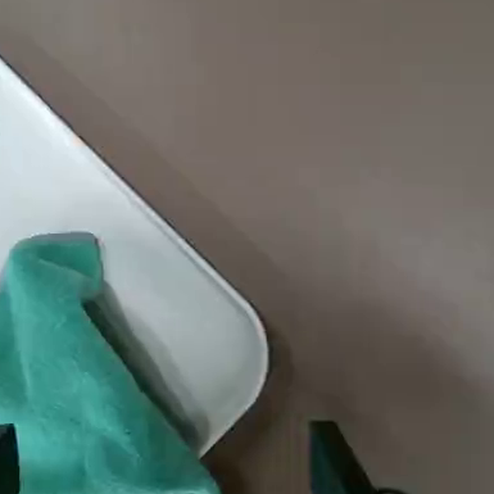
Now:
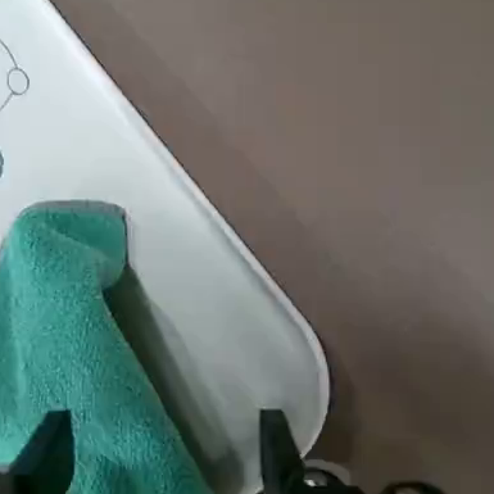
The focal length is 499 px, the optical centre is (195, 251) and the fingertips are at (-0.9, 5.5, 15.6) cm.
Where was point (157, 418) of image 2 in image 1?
[135, 396]
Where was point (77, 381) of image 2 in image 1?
[72, 376]
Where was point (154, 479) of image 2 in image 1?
[137, 440]
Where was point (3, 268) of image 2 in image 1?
[3, 295]
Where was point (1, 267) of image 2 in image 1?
[2, 294]
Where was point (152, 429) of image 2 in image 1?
[131, 404]
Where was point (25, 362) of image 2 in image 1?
[29, 365]
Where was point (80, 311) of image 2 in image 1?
[68, 321]
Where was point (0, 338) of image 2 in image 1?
[7, 349]
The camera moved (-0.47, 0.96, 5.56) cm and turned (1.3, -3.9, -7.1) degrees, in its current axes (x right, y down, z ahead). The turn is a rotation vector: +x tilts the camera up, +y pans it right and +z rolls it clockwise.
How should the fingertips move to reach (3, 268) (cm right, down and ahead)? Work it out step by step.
In image 1: (3, 295)
Lens distortion: small
With the camera's turn undone = (3, 295) rotated by (-1.3, 3.9, 7.1) degrees = (36, 284)
Shift in x = 36 − 3 = 33 px
Pixels from centre = 36 − 195 = -159 px
Depth = (focal length × move right − pixels from centre × move ahead) / shift = (499 × (-0.47) − (-159) × 5.56) / 33 = (-234.53 − (-884.04)) / 33 = 649.51 / 33 = 19.7 cm
Right of the camera = (x − centre x) × depth / focal length = (3 − 195) × 19.7 / 499 = -7.6 cm
Down from the camera = (y − centre y) × depth / focal length = (268 − 251) × 19.7 / 499 = 0.7 cm
Offset = (right, down, depth) − fingertips = (-7.6, 0.7, 19.7) − (-0.9, 5.5, 15.6) = (-6.7, -4.8, 4.1) cm
Between the fingers? no
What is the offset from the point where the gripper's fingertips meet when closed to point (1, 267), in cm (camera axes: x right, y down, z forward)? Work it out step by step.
In image 1: (2, 294)
Lens distortion: small
With the camera's turn undone = (2, 294) rotated by (-1.3, 3.9, 7.1) degrees = (35, 283)
Shift in x = 35 − 1 = 34 px
Pixels from centre = 35 − 195 = -160 px
Depth = (focal length × move right − pixels from centre × move ahead) / shift = (499 × (-0.47) − (-160) × 5.56) / 34 = (-234.53 − (-889.6)) / 34 = 655.07 / 34 = 19.3 cm
Right of the camera = (x − centre x) × depth / focal length = (1 − 195) × 19.3 / 499 = -7.5 cm
Down from the camera = (y − centre y) × depth / focal length = (267 − 251) × 19.3 / 499 = 0.6 cm
Offset = (right, down, depth) − fingertips = (-7.5, 0.6, 19.3) − (-0.9, 5.5, 15.6) = (-6.6, -4.9, 3.7) cm
Between the fingers? no
